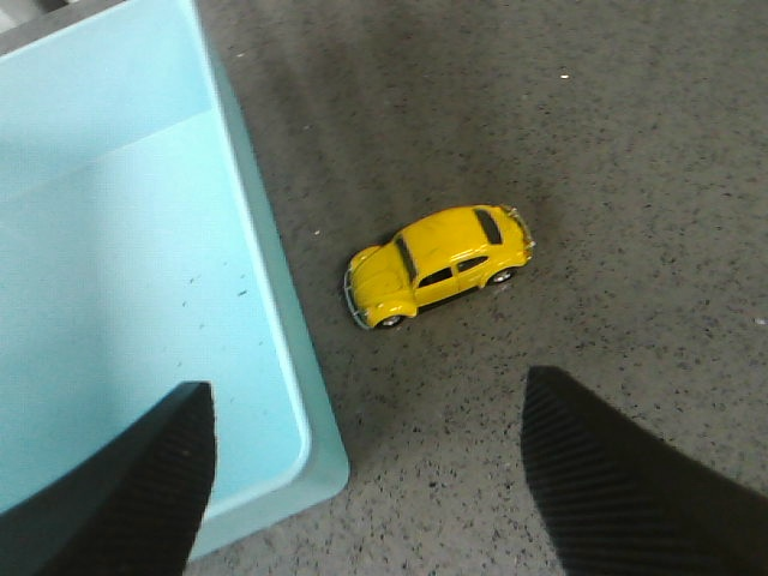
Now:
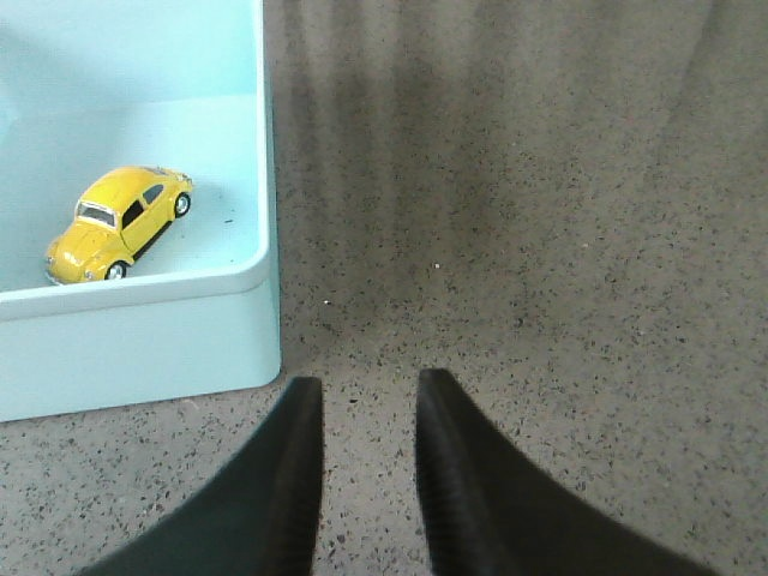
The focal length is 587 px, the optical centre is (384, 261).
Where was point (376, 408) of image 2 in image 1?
[458, 487]
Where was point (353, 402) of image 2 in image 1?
[433, 486]
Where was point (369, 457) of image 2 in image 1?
[467, 547]
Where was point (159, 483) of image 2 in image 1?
out of view
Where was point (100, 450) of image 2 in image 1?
out of view
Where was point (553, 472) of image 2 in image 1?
hidden
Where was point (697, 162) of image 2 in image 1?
[741, 66]
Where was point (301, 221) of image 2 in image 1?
[318, 266]
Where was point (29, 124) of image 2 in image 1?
[0, 215]
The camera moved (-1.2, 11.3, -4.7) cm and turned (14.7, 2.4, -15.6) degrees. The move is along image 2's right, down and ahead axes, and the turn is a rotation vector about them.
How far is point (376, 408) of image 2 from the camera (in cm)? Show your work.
In image 1: (458, 487)
Lens distortion: small
With the camera's turn undone = (458, 487) rotated by (-14.7, -2.4, 15.6) degrees = (347, 692)
Disparity in y = 692 - 408 = 284 px
Pixels from centre = 692 - 261 = 431 px
Depth = (focal length * move down - pixels from centre * move ahead) / disparity = (587 * 11.3 - 431 * (-4.7)) / 284 = (6633.1 - (-2025.7)) / 284 = 8658.8 / 284 = 30.5 cm
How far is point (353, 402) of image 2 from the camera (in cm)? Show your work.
In image 1: (433, 486)
Lens distortion: small
With the camera's turn undone = (433, 486) rotated by (-14.7, -2.4, 15.6) degrees = (320, 683)
Disparity in y = 683 - 402 = 281 px
Pixels from centre = 683 - 261 = 422 px
Depth = (focal length * move down - pixels from centre * move ahead) / disparity = (587 * 11.3 - 422 * (-4.7)) / 281 = (6633.1 - (-1983.4)) / 281 = 8616.5 / 281 = 30.7 cm
